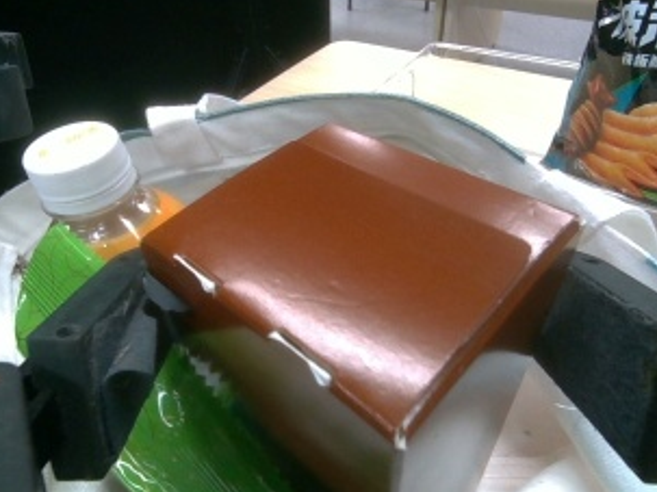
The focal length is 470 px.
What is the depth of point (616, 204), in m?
0.146
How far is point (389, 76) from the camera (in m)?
0.535
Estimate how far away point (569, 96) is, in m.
0.317
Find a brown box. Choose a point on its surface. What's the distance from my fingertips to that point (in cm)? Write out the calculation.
Where the fingertips would meet: pixel (342, 265), depth ≈ 11.2 cm
Brown box: pixel (365, 267), depth ≈ 6.8 cm
Ahead = object depth - fingertip depth = 6.8 - 11.2 = -4.4 cm
Right of the fingertips ≈ 0.0 cm
Down from the fingertips ≈ -0.2 cm
Straight-line distance = √(ahead² + right² + down²) = √((-4.4)² + 0.0² + (-0.2)²) = 4.4 cm
